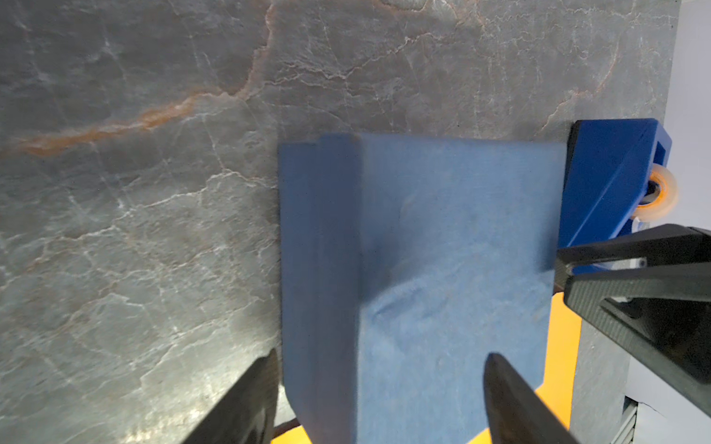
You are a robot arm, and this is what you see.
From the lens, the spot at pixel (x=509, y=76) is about 9in away.
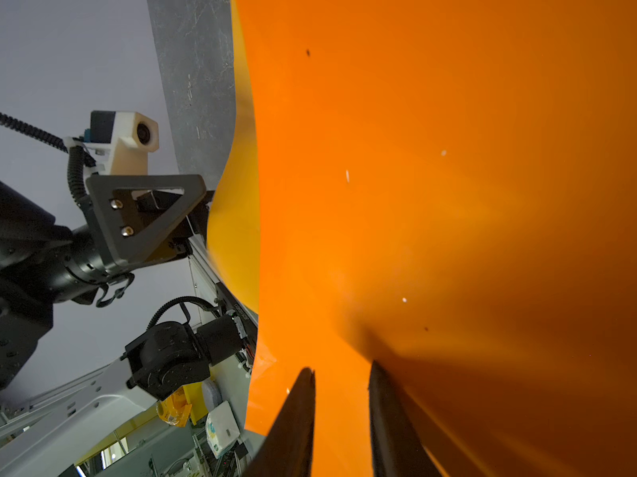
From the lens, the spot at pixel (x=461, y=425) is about 3in away.
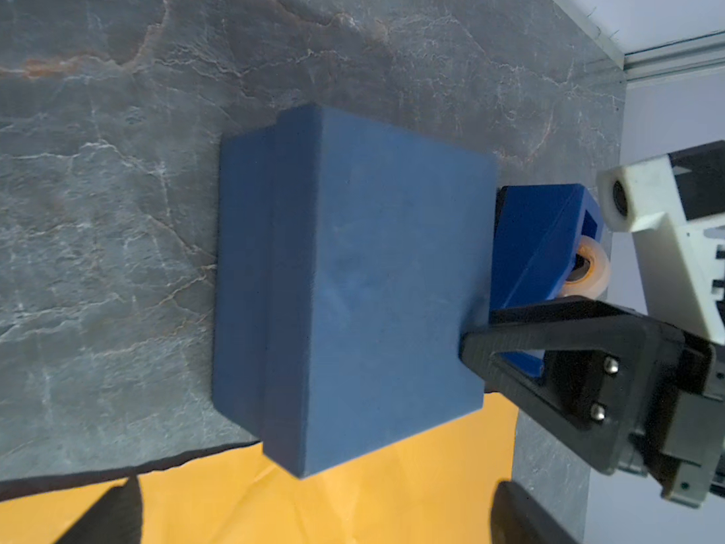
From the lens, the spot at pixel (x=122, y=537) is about 3in away.
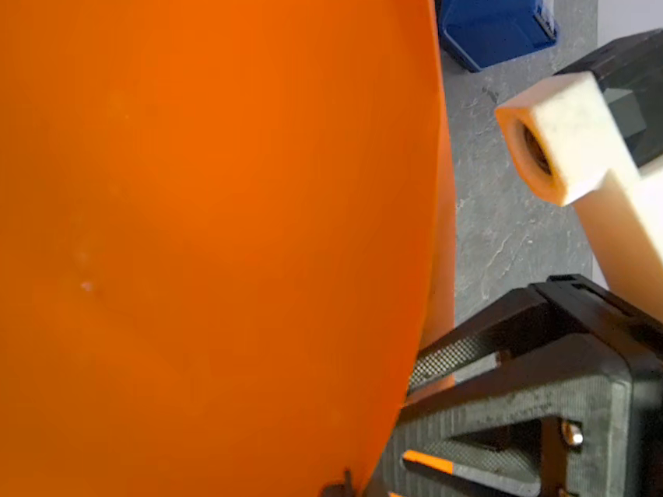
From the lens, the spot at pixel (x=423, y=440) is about 6in away.
